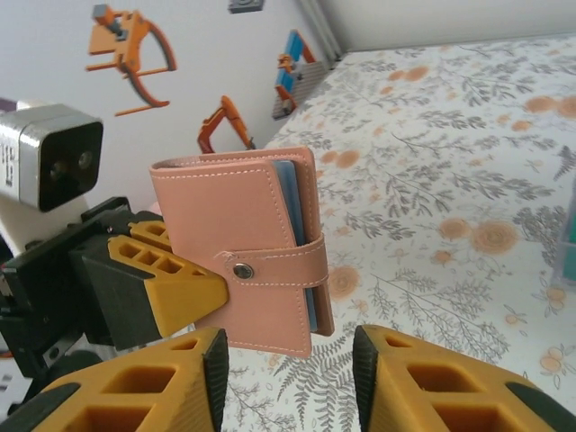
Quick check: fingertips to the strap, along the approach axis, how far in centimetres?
Around 6.9 centimeters forward.
